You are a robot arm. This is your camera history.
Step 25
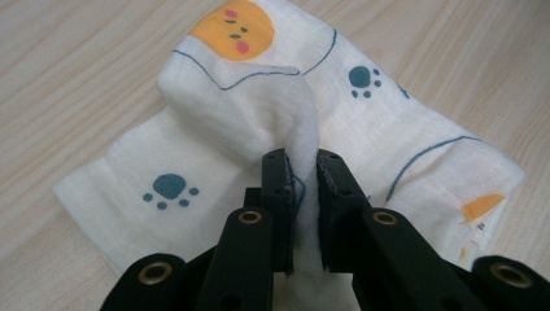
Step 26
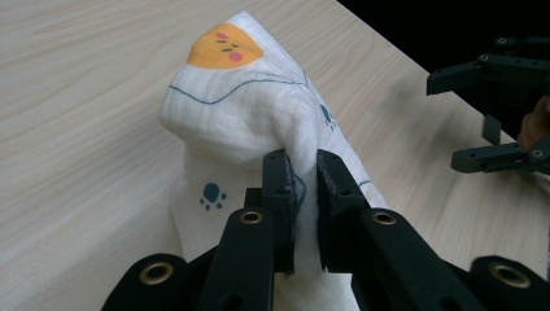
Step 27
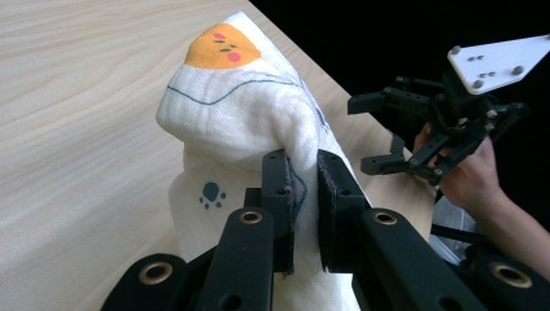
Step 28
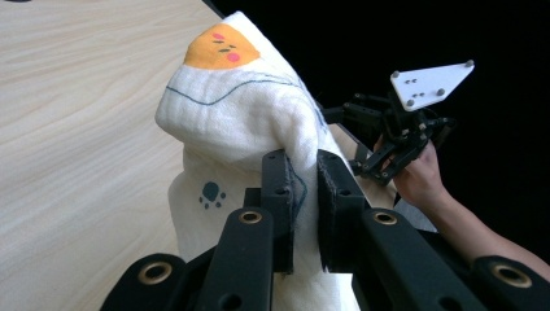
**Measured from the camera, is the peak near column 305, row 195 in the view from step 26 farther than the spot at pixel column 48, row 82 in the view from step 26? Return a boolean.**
False

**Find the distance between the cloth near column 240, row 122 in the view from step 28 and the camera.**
4.5 in.

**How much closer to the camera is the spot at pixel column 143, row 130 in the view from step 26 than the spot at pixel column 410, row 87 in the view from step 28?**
4.4 in.

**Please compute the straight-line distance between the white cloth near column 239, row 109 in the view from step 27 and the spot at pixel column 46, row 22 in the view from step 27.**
9.6 in.

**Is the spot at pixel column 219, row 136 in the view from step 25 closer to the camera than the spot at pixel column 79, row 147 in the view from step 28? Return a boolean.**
True

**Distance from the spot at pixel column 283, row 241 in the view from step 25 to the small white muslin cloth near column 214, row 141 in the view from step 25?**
1.8 in.

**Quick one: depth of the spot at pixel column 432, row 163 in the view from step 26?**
10.5 in.

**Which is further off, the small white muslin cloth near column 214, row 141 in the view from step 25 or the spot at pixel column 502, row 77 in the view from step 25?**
The spot at pixel column 502, row 77 in the view from step 25.

